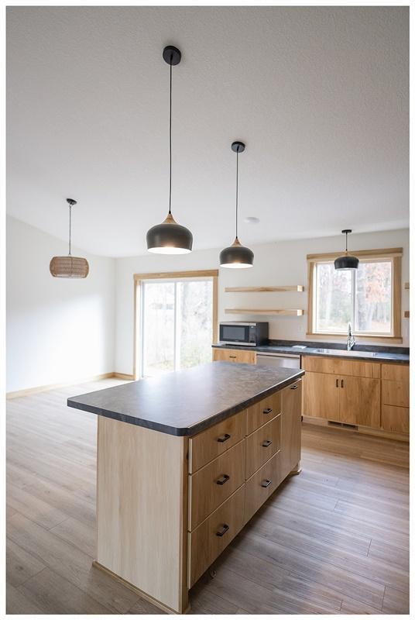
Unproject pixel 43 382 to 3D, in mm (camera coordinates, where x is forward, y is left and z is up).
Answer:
(5695, 2786, -1231)

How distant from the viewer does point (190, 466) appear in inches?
62.1

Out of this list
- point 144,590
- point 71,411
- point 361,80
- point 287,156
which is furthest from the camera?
point 71,411

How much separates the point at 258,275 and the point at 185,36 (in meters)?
3.67

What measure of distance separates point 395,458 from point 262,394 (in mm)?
2132

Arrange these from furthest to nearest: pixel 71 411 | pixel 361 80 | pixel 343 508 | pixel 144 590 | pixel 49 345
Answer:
pixel 49 345, pixel 71 411, pixel 343 508, pixel 361 80, pixel 144 590

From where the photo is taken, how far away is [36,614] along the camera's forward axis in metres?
1.60

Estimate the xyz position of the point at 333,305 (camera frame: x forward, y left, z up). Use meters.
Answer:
(4.75, -1.79, 0.06)

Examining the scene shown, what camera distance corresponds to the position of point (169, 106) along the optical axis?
2.55 metres

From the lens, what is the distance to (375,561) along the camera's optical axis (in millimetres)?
1970

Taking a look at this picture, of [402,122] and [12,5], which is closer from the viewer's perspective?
[12,5]

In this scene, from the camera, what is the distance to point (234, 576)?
1.84m

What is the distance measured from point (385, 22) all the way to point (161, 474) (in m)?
2.55

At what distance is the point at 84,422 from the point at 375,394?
11.6 ft

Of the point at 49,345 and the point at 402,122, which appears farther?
the point at 49,345

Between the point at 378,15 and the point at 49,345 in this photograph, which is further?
the point at 49,345

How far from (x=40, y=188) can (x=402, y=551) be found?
4893mm

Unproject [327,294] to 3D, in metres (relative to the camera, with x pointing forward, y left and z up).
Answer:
(4.81, -1.72, 0.22)

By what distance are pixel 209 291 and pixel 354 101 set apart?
3942mm

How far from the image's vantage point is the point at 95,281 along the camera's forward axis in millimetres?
6629

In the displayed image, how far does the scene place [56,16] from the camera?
6.28 ft

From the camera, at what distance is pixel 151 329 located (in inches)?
263

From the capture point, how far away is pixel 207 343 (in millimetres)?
5902
